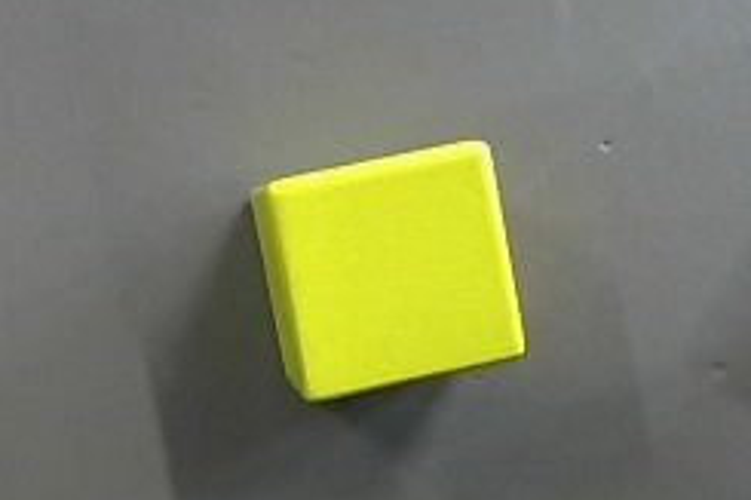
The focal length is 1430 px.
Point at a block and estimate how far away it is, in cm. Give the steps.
Position in the image: (387, 262)
Edge pixels: (269, 295), (507, 247)
Apparent size = √((507 − 269)² + (295 − 247)²) = 243 px
Real size ≈ 5.3 cm
Depth = focal length × real size ÷ apparent size = 1430 × 5.3 ÷ 243 = 31.2 cm
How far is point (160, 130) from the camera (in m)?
0.352
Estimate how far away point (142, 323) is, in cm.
35.7
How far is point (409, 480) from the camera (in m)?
0.363
